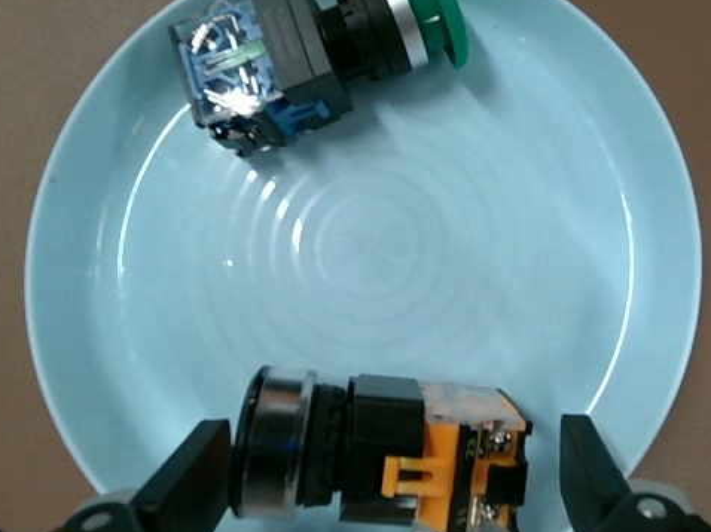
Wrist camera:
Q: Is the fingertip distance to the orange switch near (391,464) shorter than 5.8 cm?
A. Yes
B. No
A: A. Yes
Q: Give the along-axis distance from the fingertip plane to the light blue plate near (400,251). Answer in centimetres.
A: 1.4 cm
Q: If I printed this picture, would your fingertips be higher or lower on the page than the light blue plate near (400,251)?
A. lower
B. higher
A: A. lower
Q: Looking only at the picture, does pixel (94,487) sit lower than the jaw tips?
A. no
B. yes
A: B. yes
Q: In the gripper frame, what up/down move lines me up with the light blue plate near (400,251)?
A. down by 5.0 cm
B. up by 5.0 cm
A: B. up by 5.0 cm
